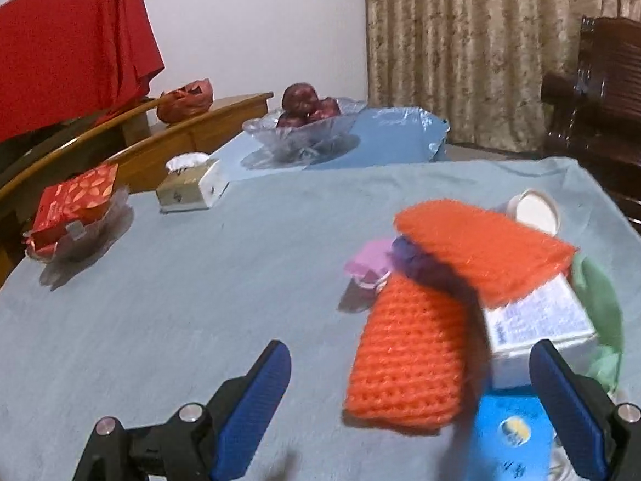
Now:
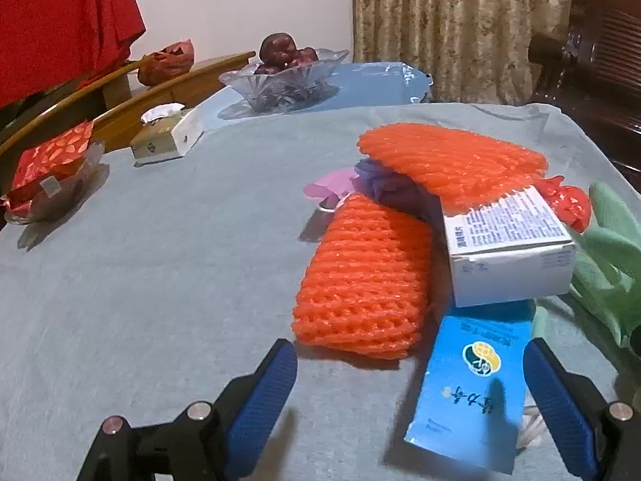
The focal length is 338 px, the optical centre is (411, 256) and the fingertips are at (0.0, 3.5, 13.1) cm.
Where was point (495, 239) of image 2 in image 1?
[531, 335]
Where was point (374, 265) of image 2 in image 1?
[418, 347]
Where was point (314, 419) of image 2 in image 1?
out of view
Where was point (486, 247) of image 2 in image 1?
[523, 343]
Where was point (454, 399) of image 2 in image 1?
[492, 467]
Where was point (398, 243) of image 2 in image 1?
[437, 324]
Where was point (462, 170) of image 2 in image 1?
[499, 266]
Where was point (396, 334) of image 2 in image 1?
[441, 409]
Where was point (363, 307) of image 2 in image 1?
[412, 387]
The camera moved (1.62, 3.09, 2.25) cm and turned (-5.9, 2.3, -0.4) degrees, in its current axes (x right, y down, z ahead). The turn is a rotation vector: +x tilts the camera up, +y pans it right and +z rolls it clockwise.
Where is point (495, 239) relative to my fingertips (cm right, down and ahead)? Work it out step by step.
Same point in image 1: (531, 335)
Lens distortion: too large to triangulate
Depth by eye ≈ 14.1 cm
Right of the camera = (x - centre x) × depth / focal length = (495 - 411) × 14.1 / 338 = 3.5 cm
Down from the camera = (y - centre y) × depth / focal length = (239 - 256) × 14.1 / 338 = -0.7 cm
From the fingertips = (right, down, depth) - fingertips = (3.5, -0.7, 14.1) - (0.0, 3.5, 13.1) = (3.5, -4.2, 1.0) cm
Between the fingers? no
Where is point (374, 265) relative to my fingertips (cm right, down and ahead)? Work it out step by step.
Same point in image 1: (418, 347)
Lens distortion: small
Without the rotation = (418, 347) rotated by (5.9, -2.3, 0.4) degrees = (404, 311)
Shift in y = 311 - 265 = 46 px
Pixels from centre = 311 - 256 = 55 px
Depth = (focal length × move down - pixels from centre × move ahead) / shift = (338 × 3.09 - 55 × 2.25) / 46 = (1044.42 - 123.75) / 46 = 920.67 / 46 = 20.0 cm
Right of the camera = (x - centre x) × depth / focal length = (374 - 411) × 20.0 / 338 = -2.2 cm
Down from the camera = (y - centre y) × depth / focal length = (265 - 256) × 20.0 / 338 = 0.5 cm
From the fingertips = (right, down, depth) - fingertips = (-2.2, 0.5, 20.0) - (0.0, 3.5, 13.1) = (-2.2, -3.0, 6.9) cm
Between the fingers? no
